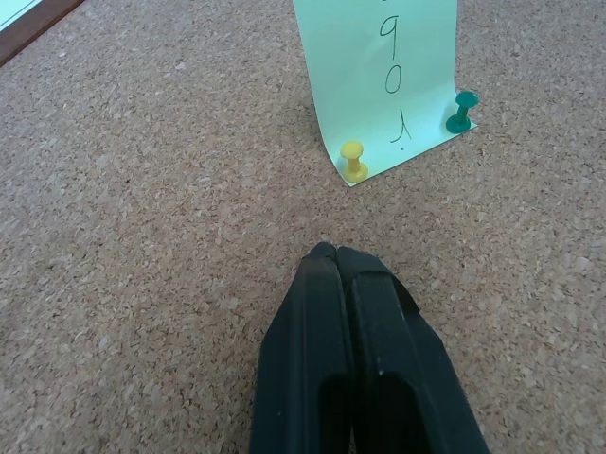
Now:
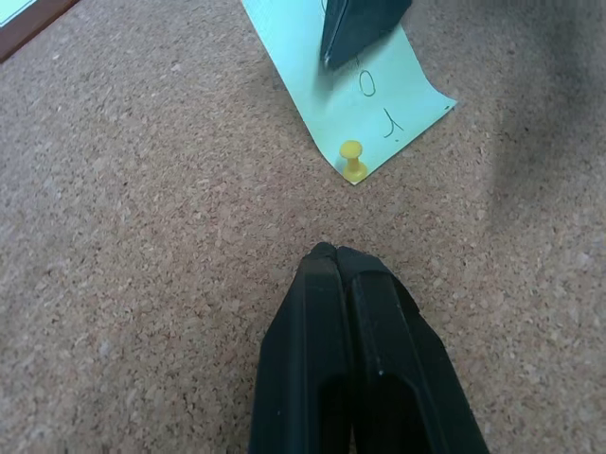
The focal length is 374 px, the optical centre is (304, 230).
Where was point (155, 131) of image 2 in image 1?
[158, 129]
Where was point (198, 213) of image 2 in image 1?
[198, 211]
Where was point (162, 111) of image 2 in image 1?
[165, 109]
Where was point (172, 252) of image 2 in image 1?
[172, 249]
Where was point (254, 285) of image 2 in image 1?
[252, 283]
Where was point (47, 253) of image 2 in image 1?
[50, 248]
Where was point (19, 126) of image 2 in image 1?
[25, 122]
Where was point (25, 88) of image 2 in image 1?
[31, 85]
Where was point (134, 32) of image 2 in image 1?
[140, 31]
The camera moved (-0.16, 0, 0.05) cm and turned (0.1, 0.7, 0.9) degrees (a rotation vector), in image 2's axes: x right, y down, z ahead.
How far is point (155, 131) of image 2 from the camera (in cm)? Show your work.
In image 1: (158, 129)
Lens distortion: small
Without the rotation = (158, 129) rotated by (-0.1, -0.7, -0.9) degrees = (151, 132)
Disparity in x = 151 − 155 = -4 px, too small to triangulate
Depth ≈ 13.8 cm
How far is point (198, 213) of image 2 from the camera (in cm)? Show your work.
In image 1: (198, 211)
Lens distortion: small
Without the rotation = (198, 211) rotated by (-0.1, -0.7, -0.9) degrees = (193, 213)
Disparity in x = 193 − 198 = -5 px, too small to triangulate
Depth ≈ 11.9 cm
